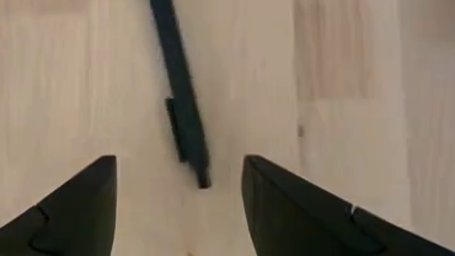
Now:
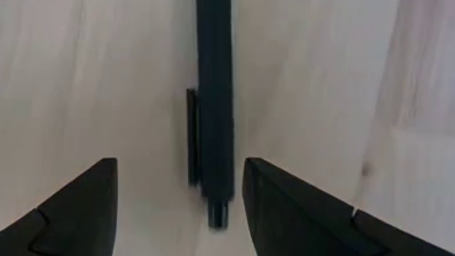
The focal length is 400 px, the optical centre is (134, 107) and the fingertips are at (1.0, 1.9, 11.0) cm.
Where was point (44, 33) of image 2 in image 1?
[66, 83]
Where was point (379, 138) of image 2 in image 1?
[304, 109]
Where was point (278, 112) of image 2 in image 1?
[230, 102]
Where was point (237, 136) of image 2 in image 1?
[205, 121]
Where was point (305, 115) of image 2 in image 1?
[249, 101]
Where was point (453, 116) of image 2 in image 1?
[352, 85]
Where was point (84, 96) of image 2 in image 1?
[98, 117]
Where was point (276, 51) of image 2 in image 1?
[219, 62]
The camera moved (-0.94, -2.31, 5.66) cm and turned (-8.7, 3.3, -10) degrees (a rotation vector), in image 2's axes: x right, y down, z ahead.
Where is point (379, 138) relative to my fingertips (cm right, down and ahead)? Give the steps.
Same point in image 1: (304, 109)
Lens distortion: small
With the camera's turn undone = (304, 109) rotated by (8.7, -3.3, 10) degrees = (281, 76)
Parallax in x = 281 − 379 = -98 px
Pixels from centre = 281 − 134 = 147 px
Depth = (focal length × move right − pixels from centre × move ahead) / parallax = (400 × (-0.94) − 147 × 5.66) / (-98) = (-376 − 832.02) / (-98) = -1208.02 / (-98) = 12.3 cm
Right of the camera = (x − centre x) × depth / focal length = (379 − 134) × 12.3 / 400 = 7.5 cm
Down from the camera = (y − centre y) × depth / focal length = (138 − 107) × 12.3 / 400 = 1.0 cm
Offset = (right, down, depth) − fingertips = (7.5, 1.0, 12.3) − (1.0, 1.9, 11.0) = (6.5, -0.9, 1.3) cm
Between the fingers? no
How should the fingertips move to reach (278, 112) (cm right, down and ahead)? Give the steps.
Same point in image 1: (230, 102)
Lens distortion: small
With the camera's turn undone = (230, 102) rotated by (8.7, -3.3, 10) degrees = (212, 56)
Parallax in x = 212 − 278 = -66 px
Pixels from centre = 212 − 134 = 78 px
Depth = (focal length × move right − pixels from centre × move ahead) / parallax = (400 × (-0.94) − 78 × 5.66) / (-66) = (-376 − 441.48) / (-66) = -817.48 / (-66) = 12.4 cm
Right of the camera = (x − centre x) × depth / focal length = (278 − 134) × 12.4 / 400 = 4.5 cm
Down from the camera = (y − centre y) × depth / focal length = (112 − 107) × 12.4 / 400 = 0.2 cm
Offset = (right, down, depth) − fingertips = (4.5, 0.2, 12.4) − (1.0, 1.9, 11.0) = (3.5, -1.7, 1.4) cm
Between the fingers? no
